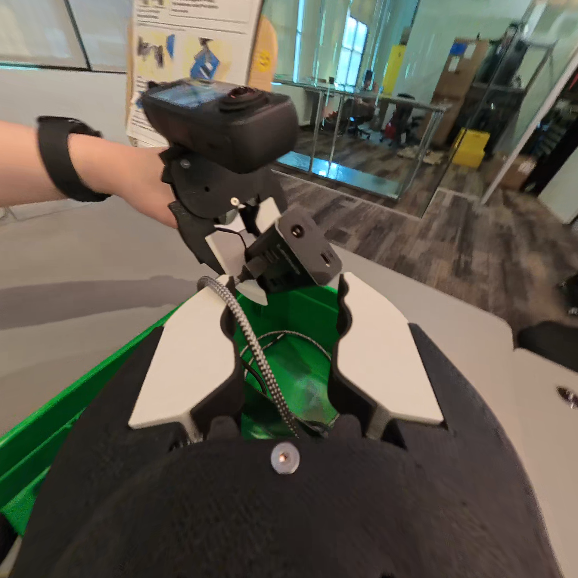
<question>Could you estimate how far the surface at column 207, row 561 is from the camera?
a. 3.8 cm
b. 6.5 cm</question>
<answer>a. 3.8 cm</answer>
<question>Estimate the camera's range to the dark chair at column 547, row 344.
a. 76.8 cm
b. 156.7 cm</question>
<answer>a. 76.8 cm</answer>
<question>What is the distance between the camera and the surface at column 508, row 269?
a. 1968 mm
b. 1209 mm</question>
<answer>a. 1968 mm</answer>
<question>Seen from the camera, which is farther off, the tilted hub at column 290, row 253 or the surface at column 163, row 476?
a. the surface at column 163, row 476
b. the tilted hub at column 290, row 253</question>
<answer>b. the tilted hub at column 290, row 253</answer>
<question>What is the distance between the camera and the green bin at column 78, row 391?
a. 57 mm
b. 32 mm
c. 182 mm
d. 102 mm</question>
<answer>c. 182 mm</answer>
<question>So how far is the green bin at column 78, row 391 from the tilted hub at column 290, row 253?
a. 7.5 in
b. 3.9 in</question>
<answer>a. 7.5 in</answer>
